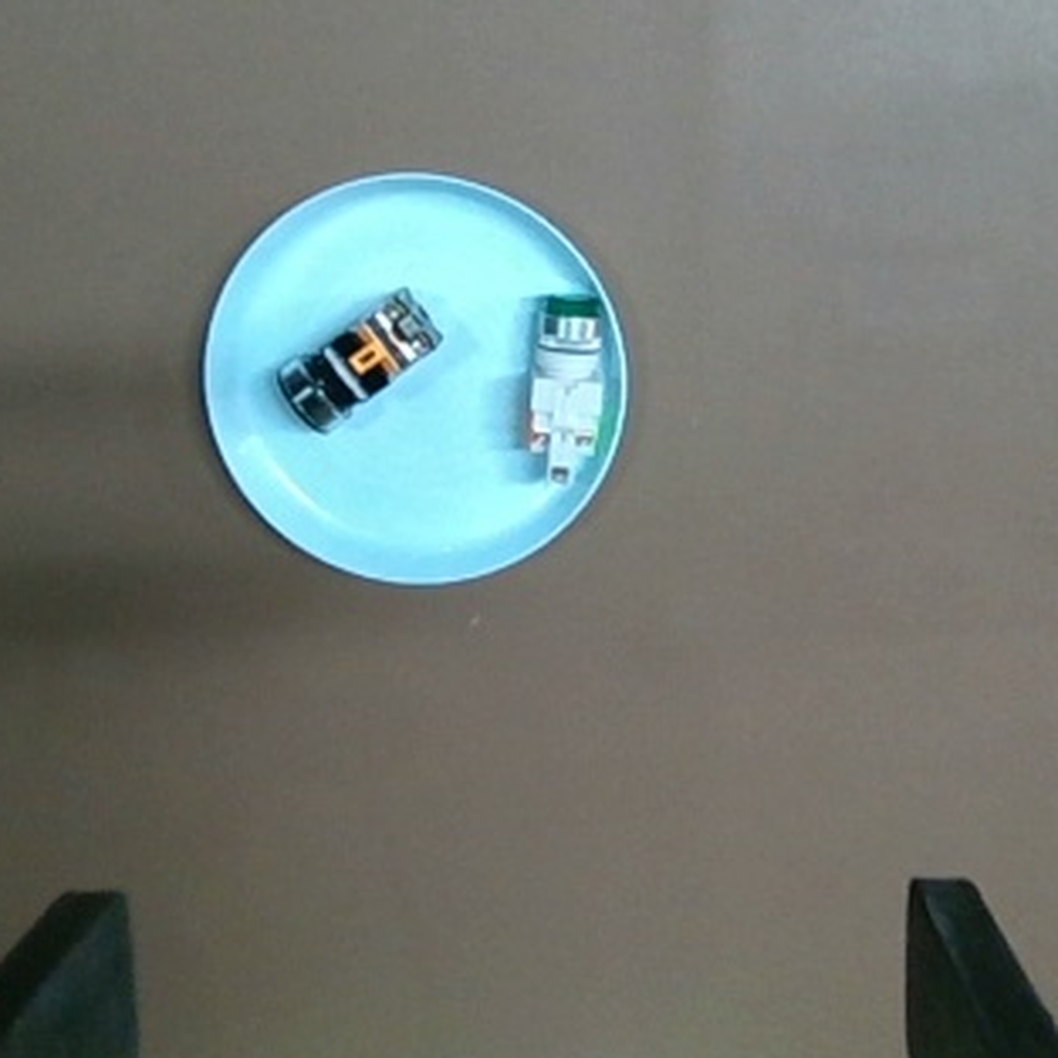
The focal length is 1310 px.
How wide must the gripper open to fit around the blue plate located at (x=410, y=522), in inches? I'd put it at 7.4 in.
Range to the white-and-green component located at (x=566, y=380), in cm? The white-and-green component located at (x=566, y=380) sits about 56.6 cm away.
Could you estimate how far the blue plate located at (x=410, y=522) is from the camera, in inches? 24.0 in or so.
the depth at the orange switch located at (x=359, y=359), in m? Maybe 0.559 m.
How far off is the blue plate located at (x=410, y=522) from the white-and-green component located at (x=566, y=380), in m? I get 0.107 m.
